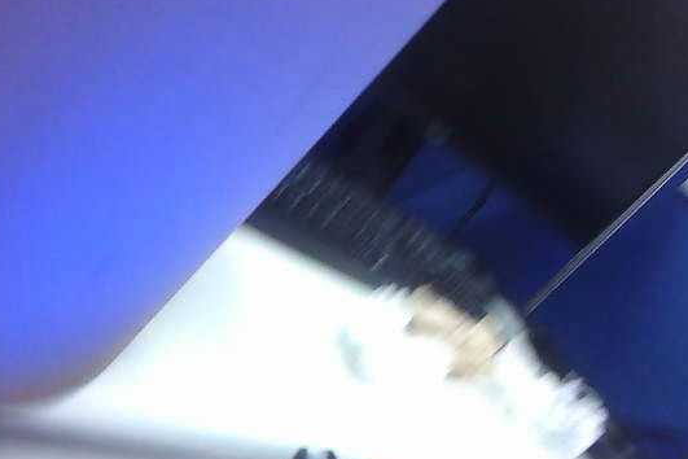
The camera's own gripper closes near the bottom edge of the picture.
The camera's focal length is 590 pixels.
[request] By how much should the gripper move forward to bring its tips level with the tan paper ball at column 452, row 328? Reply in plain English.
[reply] Around 352 mm to go.
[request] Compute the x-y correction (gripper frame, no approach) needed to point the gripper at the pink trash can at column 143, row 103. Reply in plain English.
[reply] It's 56 mm left and 28 mm up in the gripper's frame.
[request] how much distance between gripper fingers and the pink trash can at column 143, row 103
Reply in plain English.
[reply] Looks like 114 mm.
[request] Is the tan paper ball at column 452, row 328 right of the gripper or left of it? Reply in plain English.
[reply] Looks like right.
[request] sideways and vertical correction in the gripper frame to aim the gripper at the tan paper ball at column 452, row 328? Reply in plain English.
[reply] Aligning the claw with the tan paper ball at column 452, row 328 in gripper coordinates takes 78 mm right and 262 mm down.
